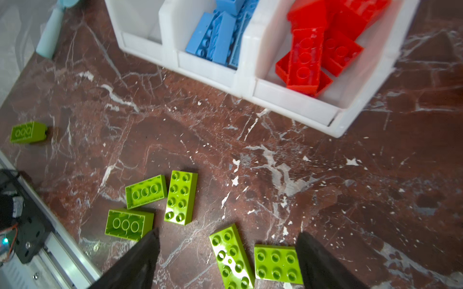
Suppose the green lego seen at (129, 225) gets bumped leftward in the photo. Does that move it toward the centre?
No.

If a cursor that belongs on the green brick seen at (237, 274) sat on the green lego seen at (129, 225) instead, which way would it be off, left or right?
Left.

